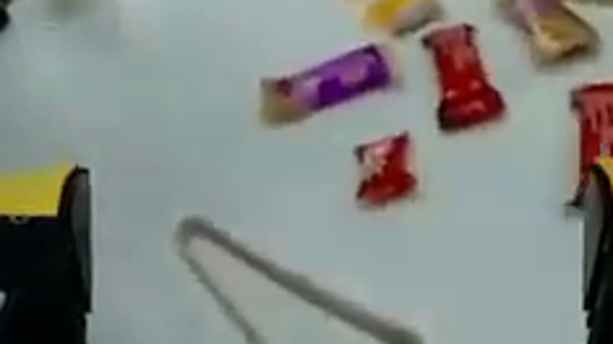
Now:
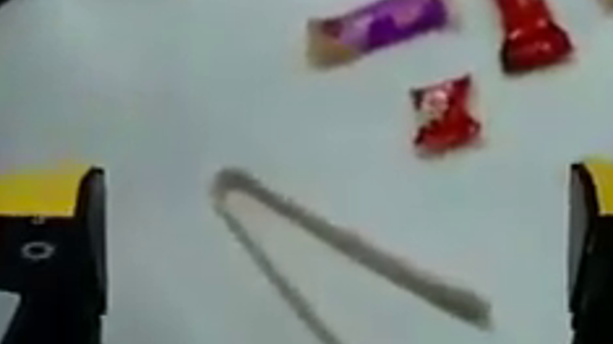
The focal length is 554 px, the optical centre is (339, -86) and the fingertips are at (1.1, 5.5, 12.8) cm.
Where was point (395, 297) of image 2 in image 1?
[340, 333]
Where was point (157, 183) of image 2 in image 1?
[128, 229]
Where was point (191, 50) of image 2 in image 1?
[155, 105]
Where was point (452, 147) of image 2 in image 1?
[391, 199]
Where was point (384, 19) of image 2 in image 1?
[332, 79]
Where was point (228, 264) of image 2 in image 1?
[192, 303]
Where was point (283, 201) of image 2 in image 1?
[240, 247]
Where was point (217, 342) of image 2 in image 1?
out of view
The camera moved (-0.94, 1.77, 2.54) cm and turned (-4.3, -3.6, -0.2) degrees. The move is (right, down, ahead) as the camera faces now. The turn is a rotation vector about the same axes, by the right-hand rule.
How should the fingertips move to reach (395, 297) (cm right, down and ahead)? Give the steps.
Match in image 1: (340, 333)
Lens distortion: too large to triangulate
Depth ≈ 17.0 cm
Right of the camera ≈ 2.1 cm
Down from the camera ≈ 14.4 cm
From the fingertips = (right, down, depth) - fingertips = (2.1, 14.4, 17.0) - (1.1, 5.5, 12.8) = (1.0, 8.9, 4.2) cm
If I closed now, would that point be between the fingertips? no
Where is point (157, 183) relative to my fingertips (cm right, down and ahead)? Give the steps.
Match in image 1: (128, 229)
Lens distortion: too large to triangulate
Depth ≈ 25.7 cm
Right of the camera ≈ -9.6 cm
Down from the camera ≈ 14.3 cm
From the fingertips = (right, down, depth) - fingertips = (-9.6, 14.3, 25.7) - (1.1, 5.5, 12.8) = (-10.7, 8.8, 12.9) cm
If I closed now, would that point be between the fingertips? no
